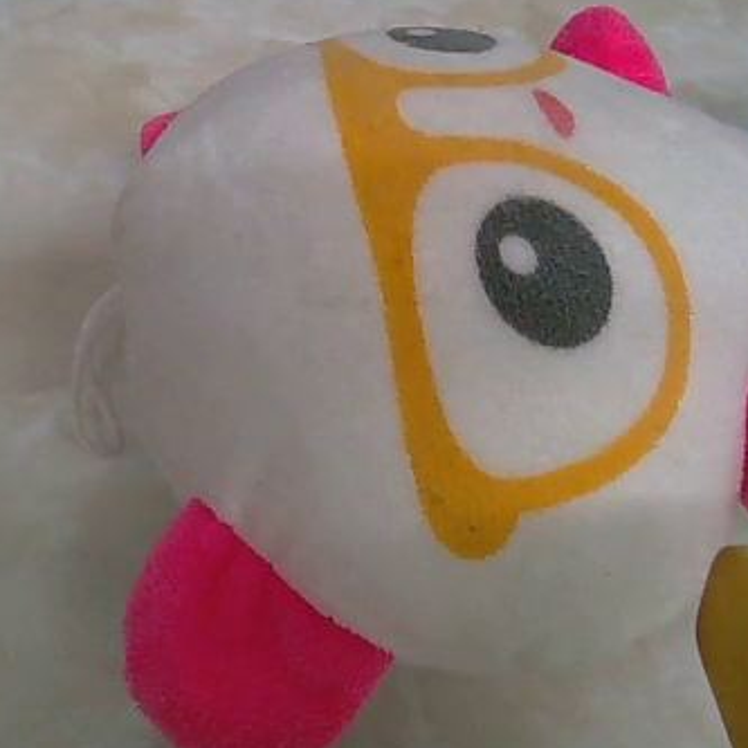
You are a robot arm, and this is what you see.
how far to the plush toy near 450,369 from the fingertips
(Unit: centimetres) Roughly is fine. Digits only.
4
